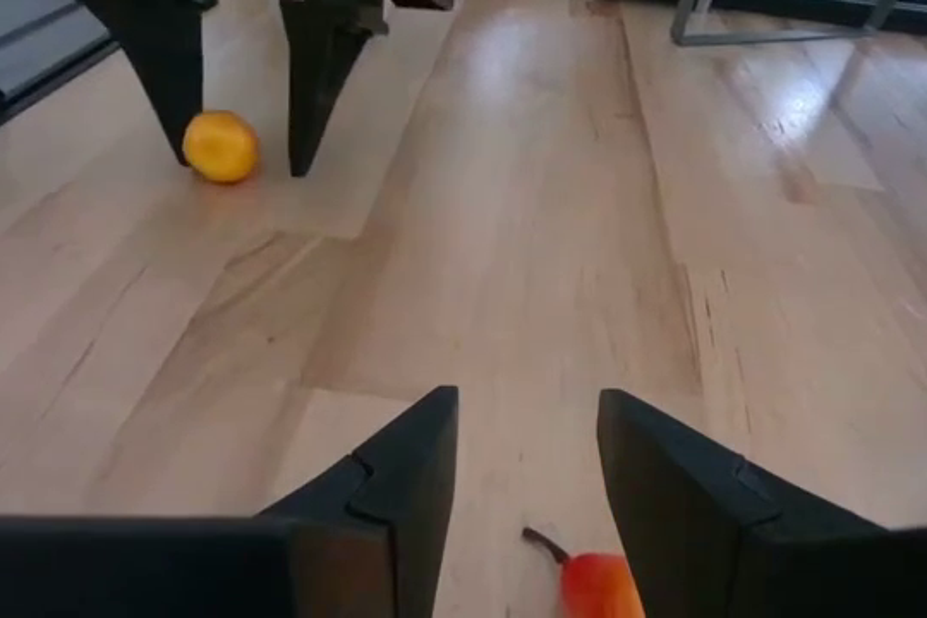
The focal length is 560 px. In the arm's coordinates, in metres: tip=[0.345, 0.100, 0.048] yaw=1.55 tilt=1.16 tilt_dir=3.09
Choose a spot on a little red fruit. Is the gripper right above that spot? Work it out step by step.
Little red fruit: pixel (603, 586)
Where the gripper would land: (506, 547)
Offset right in the picture ≈ 0.019 m
Offset up in the picture ≈ -0.018 m
Picture right, in the arm's axes = (cos(yaw), sin(yaw)) = (cos(1.55), sin(1.55)) = (0.021, 1.000)
Picture up, in the arm's axes = (-sin(yaw), cos(yaw)) = (-1.000, 0.021)
Move = offset right × picture right + offset up × picture up = 0.019 × (0.021, 1.000) + (-0.018) × (-1.000, 0.021) = (0.018, 0.019) m
Goal = tip + move = (0.345, 0.100) + (0.018, 0.019) = (0.363, 0.119) m
Length of the move = √(0.018² + 0.019²) = 0.026 m
Lined up (within 0.02 m)? 0.026 ≥ 0.02, so no
